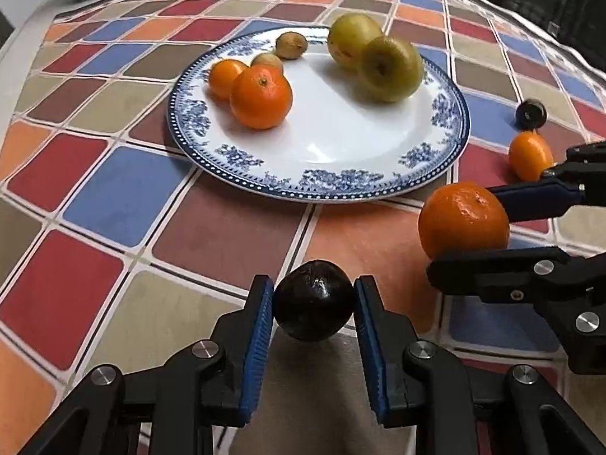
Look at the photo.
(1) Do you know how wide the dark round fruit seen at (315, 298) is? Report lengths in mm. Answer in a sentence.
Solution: The span of the dark round fruit seen at (315, 298) from edge to edge is 29mm.
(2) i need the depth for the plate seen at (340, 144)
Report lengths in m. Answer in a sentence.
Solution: The camera sees the plate seen at (340, 144) at a depth of 0.212m.
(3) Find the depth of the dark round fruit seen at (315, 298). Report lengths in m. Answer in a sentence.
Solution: From where the picture was taken, the dark round fruit seen at (315, 298) is about 0.109m away.
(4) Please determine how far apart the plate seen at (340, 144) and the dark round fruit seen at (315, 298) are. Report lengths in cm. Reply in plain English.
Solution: Straight-line distance, the plate seen at (340, 144) to the dark round fruit seen at (315, 298): 12.3cm.
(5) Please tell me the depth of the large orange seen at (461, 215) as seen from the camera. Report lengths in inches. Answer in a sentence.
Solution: The range from the camera to the large orange seen at (461, 215) is 5.0in.
